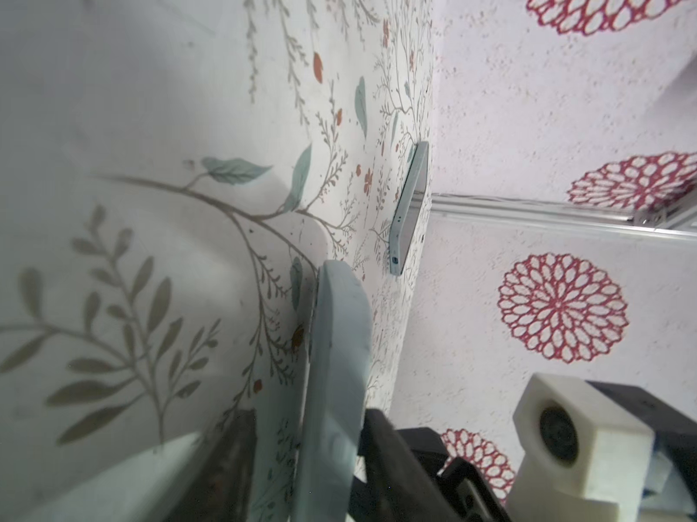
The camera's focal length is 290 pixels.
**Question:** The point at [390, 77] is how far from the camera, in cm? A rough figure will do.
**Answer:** About 21 cm

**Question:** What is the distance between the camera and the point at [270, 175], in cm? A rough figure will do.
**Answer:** About 9 cm

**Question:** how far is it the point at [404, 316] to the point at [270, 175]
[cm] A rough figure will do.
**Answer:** About 49 cm

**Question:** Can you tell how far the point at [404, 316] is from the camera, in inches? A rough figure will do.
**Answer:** About 22 in

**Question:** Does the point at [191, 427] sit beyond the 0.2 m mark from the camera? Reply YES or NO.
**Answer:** NO

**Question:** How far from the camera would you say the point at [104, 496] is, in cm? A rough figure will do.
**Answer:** About 6 cm

